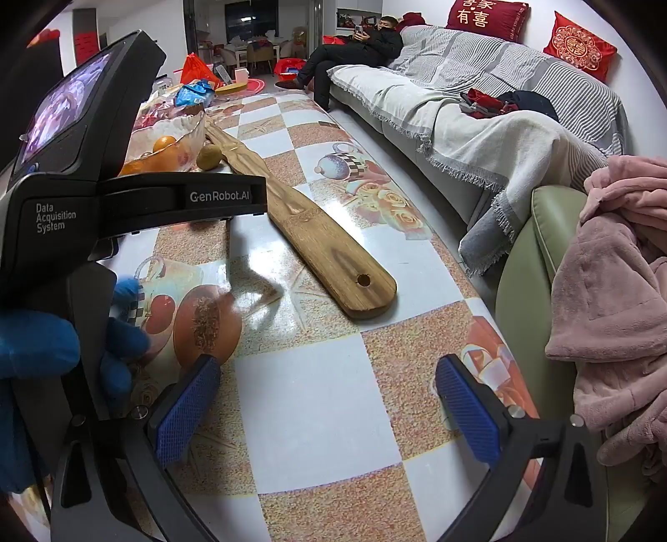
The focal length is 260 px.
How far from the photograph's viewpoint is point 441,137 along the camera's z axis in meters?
0.706

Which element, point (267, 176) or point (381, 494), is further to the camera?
point (267, 176)

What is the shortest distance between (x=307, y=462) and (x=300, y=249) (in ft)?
0.354

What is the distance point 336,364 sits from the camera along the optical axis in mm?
112

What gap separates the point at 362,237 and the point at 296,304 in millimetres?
58

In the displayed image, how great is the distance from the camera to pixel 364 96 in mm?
1165

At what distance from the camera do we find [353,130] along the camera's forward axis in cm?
152.3

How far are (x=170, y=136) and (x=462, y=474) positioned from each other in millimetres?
375

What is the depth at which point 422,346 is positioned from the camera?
11.4 centimetres

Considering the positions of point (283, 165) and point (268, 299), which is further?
point (283, 165)

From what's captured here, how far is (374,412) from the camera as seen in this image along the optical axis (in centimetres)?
9.8

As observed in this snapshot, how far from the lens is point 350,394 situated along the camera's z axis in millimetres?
104

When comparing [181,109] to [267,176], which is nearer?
[267,176]

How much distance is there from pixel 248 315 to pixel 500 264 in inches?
35.86

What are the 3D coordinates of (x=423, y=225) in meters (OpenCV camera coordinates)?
(0.065, -0.039, 0.160)

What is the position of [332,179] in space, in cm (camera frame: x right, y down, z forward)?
(0.4, -8.2, 18.9)

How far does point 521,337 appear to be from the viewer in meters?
0.462

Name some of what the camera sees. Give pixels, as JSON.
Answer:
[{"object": "bowl", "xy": [175, 138]}, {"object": "pink blanket", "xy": [617, 292]}]
